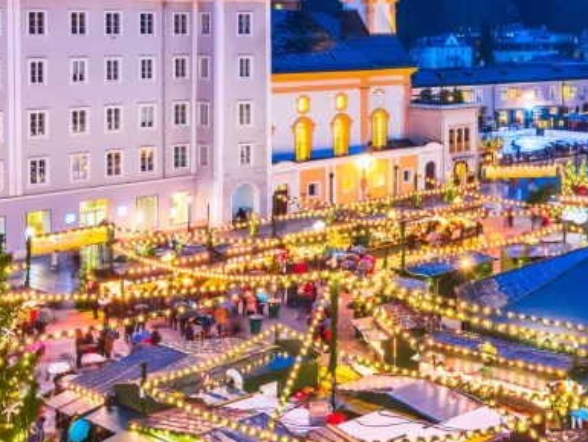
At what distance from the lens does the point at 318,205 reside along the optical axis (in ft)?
164

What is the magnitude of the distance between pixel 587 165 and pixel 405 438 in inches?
1676

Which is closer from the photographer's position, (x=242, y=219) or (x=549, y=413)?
(x=549, y=413)

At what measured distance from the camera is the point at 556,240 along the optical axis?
42983 mm

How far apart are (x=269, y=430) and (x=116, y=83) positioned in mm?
28043

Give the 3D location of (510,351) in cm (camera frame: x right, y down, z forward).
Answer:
(501, 299, 2499)

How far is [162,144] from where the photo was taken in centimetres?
4698

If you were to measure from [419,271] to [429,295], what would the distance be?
468 centimetres

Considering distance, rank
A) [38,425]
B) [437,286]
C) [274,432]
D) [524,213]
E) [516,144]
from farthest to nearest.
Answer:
[516,144] → [524,213] → [437,286] → [38,425] → [274,432]

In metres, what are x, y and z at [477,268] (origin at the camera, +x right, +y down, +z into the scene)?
(5.95, 1.54, 35.08)

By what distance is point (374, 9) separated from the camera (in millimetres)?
63573

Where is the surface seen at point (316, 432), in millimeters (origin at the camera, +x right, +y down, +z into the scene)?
(428, 3717, 19562)

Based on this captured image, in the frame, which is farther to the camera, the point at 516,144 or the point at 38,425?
the point at 516,144

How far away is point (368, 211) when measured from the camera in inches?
1786

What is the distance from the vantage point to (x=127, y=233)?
45233 millimetres

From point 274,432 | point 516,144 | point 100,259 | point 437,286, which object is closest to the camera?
point 274,432

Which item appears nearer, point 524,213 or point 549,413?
point 549,413

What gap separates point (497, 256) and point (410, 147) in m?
17.3

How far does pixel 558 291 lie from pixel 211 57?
77.9 feet

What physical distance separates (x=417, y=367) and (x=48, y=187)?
21.4m

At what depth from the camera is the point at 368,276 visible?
34778 mm

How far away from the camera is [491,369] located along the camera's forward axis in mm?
24989

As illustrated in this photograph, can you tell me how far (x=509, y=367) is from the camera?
24.7 meters
